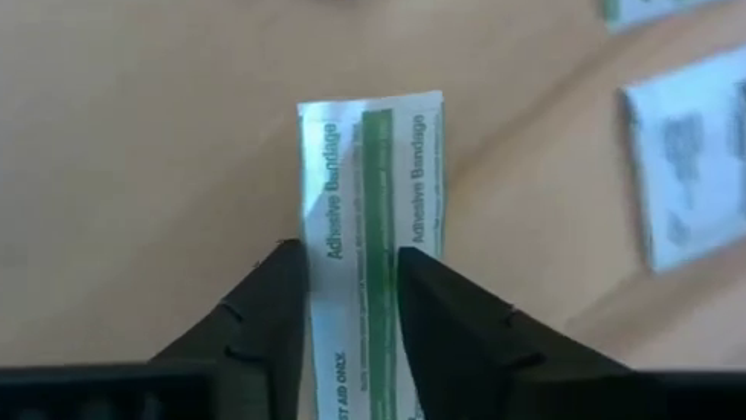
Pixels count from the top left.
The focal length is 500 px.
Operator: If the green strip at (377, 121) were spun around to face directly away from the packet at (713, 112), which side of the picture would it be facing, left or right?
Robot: Left
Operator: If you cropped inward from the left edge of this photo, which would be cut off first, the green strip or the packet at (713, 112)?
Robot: The green strip
